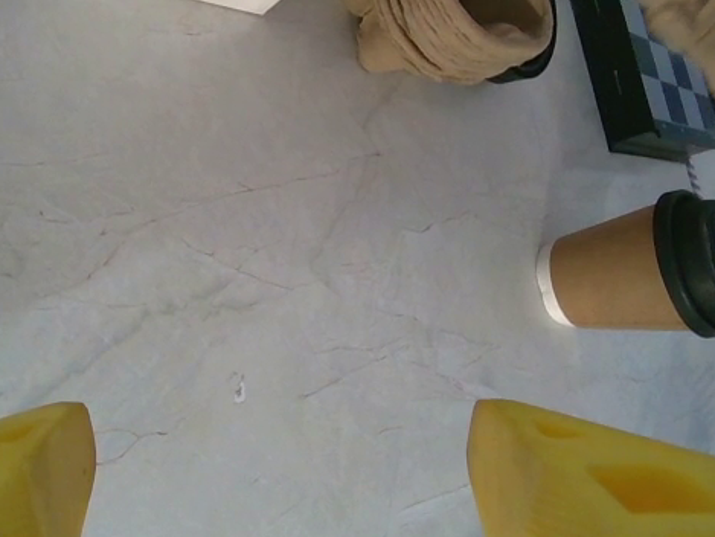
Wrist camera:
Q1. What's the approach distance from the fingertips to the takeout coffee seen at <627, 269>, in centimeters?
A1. 23.4 centimeters.

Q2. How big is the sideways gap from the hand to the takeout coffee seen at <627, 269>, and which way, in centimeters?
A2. Right by 21.0 centimeters.

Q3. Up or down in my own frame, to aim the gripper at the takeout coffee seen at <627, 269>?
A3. Down.

